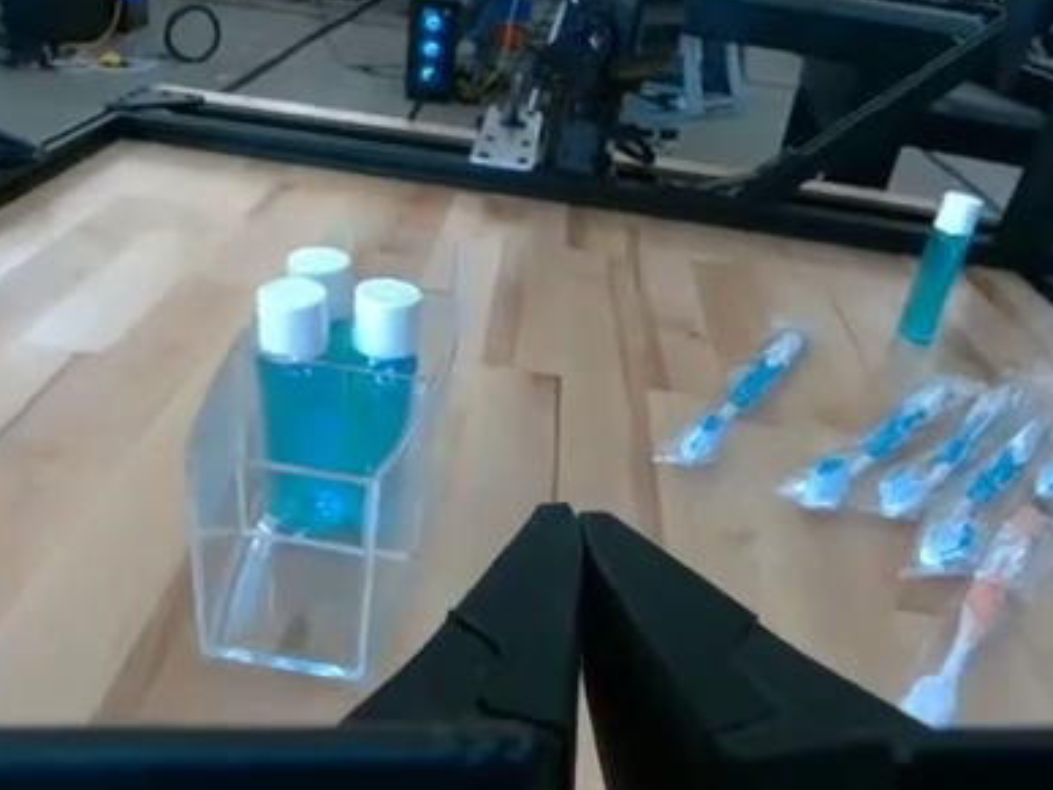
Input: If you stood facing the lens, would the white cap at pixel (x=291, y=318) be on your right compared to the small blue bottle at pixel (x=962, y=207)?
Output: Yes.
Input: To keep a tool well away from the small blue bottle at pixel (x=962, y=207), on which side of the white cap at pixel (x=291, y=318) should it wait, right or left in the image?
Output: Left.
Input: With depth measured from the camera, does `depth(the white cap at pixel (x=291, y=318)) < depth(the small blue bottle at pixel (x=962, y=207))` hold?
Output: Yes.
